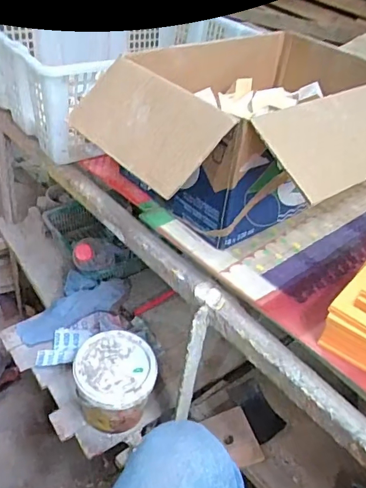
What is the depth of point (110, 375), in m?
0.696
